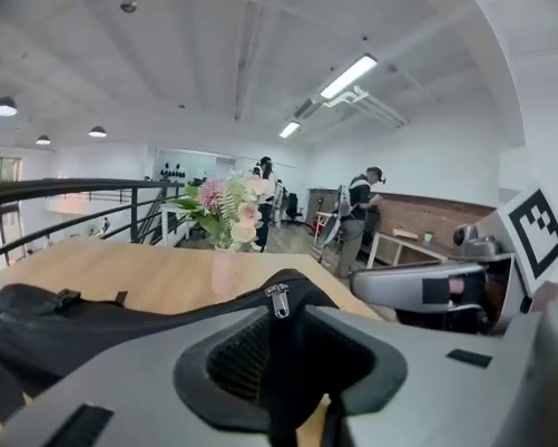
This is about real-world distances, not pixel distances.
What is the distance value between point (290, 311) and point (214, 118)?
246.47 inches

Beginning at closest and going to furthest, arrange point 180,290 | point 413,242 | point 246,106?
point 180,290 < point 413,242 < point 246,106

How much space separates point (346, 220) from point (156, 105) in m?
6.17

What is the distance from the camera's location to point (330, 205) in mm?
4299

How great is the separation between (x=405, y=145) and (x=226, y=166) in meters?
5.03

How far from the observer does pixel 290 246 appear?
346.8 cm

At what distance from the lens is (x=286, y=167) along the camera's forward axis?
18.128 feet

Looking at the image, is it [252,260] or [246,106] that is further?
[246,106]

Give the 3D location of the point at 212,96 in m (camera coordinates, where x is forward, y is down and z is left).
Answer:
(3.818, -3.494, 1.845)

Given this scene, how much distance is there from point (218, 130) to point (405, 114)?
5178mm

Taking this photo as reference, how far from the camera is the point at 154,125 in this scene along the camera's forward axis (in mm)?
4075

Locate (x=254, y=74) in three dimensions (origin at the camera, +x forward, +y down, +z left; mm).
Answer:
(2735, -3026, 510)

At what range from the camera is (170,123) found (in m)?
4.34

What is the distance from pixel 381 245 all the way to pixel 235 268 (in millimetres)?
3170

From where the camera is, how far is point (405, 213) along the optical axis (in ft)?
8.27

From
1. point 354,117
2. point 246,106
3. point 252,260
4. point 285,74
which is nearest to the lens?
point 252,260

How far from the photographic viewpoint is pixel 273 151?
5.41 m

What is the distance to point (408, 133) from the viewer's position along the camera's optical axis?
236.0 cm

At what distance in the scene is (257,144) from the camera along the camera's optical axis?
532.5cm

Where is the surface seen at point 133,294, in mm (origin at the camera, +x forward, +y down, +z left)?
(326, 177, 368)

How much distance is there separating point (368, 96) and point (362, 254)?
2843mm

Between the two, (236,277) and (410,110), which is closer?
(236,277)

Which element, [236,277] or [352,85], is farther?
[352,85]
